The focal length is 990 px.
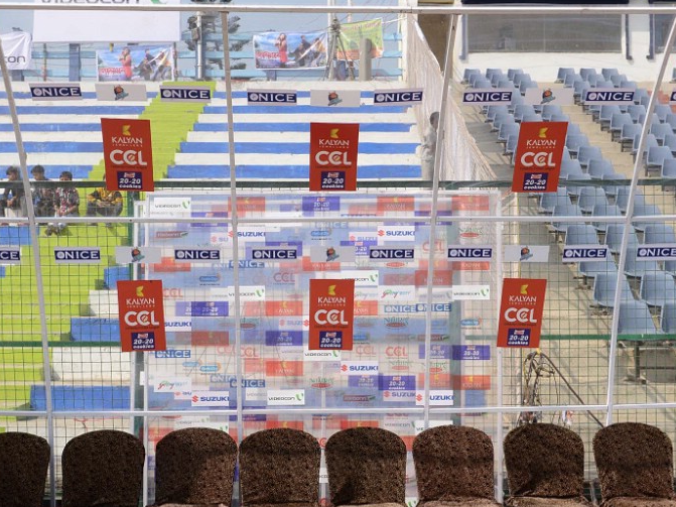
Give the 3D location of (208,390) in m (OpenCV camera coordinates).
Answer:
(-0.77, 0.82, 5.84)

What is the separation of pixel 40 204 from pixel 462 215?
2.47 m

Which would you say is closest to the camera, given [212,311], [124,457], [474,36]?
[124,457]

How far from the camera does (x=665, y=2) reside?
17463 millimetres

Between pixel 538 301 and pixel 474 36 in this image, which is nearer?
pixel 538 301

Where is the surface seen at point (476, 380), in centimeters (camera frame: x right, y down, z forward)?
(82, 76, 584)

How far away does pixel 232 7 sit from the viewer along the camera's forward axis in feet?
13.3

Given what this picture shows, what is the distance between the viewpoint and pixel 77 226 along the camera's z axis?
19.9 ft

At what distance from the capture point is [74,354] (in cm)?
598

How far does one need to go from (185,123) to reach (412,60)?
1753mm

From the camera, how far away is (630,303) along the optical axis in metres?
6.30

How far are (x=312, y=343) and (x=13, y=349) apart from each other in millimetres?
1991

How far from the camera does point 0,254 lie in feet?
16.1

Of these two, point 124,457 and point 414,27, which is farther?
point 414,27

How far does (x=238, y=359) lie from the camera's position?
16.9 ft

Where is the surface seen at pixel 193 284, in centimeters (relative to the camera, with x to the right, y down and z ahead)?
(-86, 19, 587)

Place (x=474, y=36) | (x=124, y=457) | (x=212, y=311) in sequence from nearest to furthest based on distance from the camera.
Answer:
1. (x=124, y=457)
2. (x=212, y=311)
3. (x=474, y=36)

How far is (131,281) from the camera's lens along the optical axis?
5.07 m

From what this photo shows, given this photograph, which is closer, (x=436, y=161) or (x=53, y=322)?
(x=436, y=161)

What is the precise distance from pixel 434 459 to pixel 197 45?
2.51 meters

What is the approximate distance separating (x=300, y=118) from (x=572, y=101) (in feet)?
8.11

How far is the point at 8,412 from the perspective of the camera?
5.24 meters

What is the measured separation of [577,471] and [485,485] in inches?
19.0
